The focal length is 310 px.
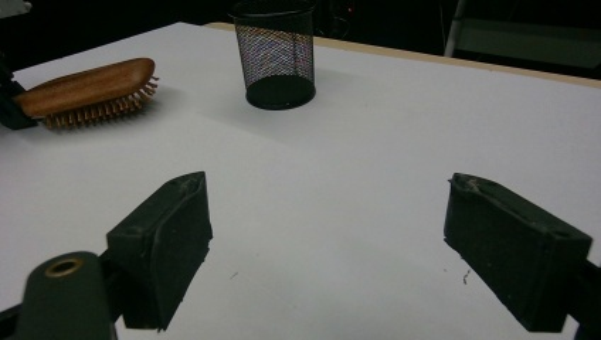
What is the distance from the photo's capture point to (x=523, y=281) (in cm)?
7.0

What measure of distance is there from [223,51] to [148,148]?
26.7cm

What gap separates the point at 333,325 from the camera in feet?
0.527

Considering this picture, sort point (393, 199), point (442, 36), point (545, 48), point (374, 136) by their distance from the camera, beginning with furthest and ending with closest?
point (442, 36) > point (545, 48) > point (374, 136) > point (393, 199)

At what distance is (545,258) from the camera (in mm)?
64

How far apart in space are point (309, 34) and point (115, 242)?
0.292 meters

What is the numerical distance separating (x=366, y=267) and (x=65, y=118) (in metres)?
0.345

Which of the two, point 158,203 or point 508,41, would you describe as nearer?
point 158,203

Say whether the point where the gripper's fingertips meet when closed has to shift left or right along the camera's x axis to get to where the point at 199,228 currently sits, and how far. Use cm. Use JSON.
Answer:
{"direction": "left", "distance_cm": 3.7}

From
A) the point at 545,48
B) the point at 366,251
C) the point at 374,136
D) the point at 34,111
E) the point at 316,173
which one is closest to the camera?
the point at 366,251

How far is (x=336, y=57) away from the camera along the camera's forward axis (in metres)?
0.456

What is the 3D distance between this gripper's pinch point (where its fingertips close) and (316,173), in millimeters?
143

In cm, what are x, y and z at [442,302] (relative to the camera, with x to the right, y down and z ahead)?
(7.8, 7.2, 16.6)

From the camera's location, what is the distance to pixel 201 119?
1.098ft

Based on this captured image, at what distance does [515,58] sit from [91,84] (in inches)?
63.62

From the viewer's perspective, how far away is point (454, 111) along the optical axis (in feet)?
1.043

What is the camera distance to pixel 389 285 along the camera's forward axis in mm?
176

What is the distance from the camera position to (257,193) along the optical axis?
0.240 meters

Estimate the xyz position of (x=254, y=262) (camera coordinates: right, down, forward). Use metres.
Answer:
(-0.029, 0.058, 0.193)

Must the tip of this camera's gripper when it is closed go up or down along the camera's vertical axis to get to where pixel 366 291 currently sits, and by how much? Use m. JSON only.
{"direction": "down", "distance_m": 0.062}

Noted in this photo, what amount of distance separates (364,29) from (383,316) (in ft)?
6.941

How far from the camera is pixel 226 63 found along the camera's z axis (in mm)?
463

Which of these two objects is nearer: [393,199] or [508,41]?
[393,199]

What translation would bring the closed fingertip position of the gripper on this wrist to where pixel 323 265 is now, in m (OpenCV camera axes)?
(0.006, 0.052, 0.076)

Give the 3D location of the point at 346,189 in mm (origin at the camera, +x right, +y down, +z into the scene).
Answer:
(36, 15, 238)

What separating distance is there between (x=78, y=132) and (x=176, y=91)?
119 mm
